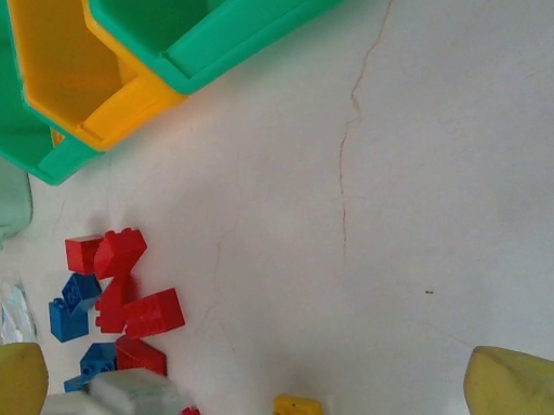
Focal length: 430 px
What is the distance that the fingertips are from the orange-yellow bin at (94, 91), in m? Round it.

0.30 meters away.

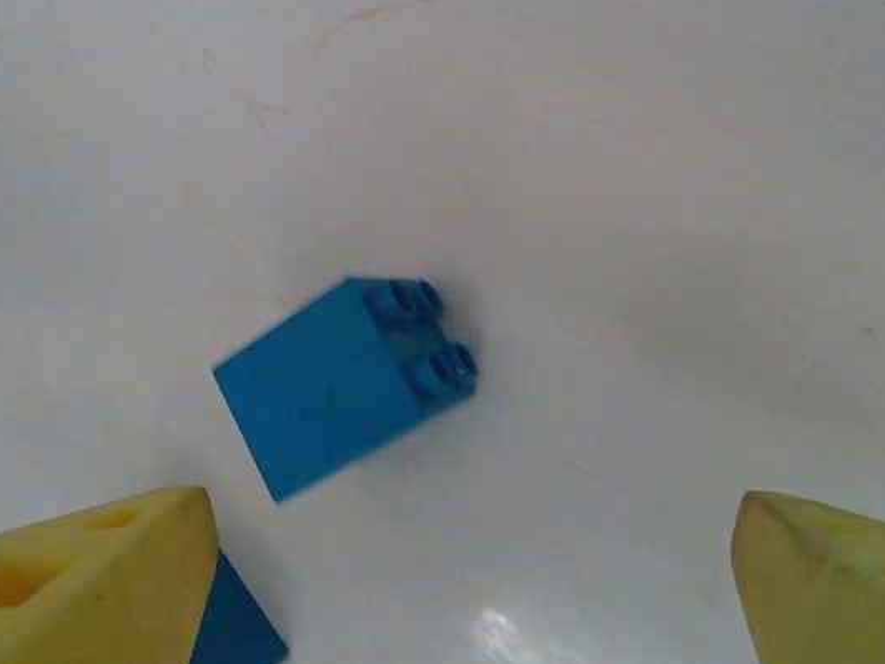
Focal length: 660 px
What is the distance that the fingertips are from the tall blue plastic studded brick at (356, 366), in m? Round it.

0.04 meters away.

